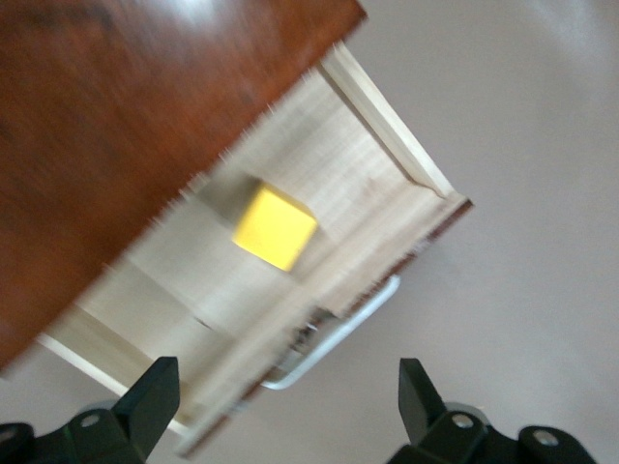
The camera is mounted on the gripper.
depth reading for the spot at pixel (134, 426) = 12 cm.
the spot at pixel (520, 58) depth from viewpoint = 45 cm.
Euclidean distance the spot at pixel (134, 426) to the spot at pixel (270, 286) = 27 cm.
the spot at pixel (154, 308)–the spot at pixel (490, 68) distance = 47 cm.
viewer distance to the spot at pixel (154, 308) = 38 cm.
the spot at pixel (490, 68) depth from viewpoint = 45 cm.
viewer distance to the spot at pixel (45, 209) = 23 cm.
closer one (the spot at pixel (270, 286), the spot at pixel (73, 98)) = The spot at pixel (73, 98).
